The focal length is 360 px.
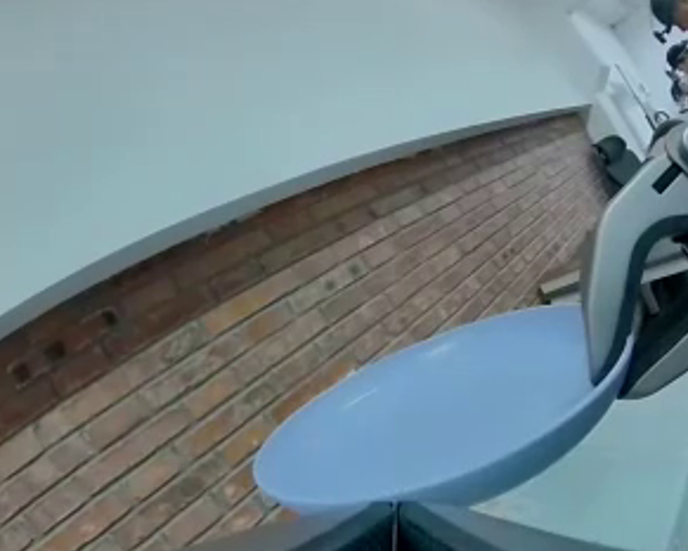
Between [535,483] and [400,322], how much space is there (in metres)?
0.546

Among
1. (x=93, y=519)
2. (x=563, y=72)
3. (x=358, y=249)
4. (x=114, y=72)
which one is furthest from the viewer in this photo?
(x=563, y=72)

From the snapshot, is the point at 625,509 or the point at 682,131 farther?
the point at 625,509

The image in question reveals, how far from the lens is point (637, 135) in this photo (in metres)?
2.410

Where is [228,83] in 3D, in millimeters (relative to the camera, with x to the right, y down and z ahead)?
(-269, -436, 771)

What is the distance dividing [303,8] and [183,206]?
0.798 m

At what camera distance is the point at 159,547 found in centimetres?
51.8

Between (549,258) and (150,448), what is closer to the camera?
(150,448)

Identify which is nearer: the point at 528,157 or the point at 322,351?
the point at 322,351

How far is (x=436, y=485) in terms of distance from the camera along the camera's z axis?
10.8 cm

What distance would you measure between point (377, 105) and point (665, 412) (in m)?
0.987

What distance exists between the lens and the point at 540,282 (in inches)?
50.92

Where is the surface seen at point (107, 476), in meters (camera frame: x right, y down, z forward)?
(-0.439, 0.345, 0.534)

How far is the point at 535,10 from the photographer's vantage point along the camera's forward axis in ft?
7.640

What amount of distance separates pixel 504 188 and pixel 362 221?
0.786m

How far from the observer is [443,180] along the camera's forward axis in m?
1.222

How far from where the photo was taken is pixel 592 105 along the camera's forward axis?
2.246 meters

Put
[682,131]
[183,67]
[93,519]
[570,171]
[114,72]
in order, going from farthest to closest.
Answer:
[570,171] > [183,67] > [114,72] > [93,519] > [682,131]

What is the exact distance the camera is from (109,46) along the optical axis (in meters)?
0.673

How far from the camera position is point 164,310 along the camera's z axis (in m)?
0.690

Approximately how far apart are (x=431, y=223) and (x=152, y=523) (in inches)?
41.86

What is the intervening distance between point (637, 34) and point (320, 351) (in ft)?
16.243

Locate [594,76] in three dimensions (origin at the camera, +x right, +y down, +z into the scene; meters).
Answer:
(1.900, -1.645, 2.244)
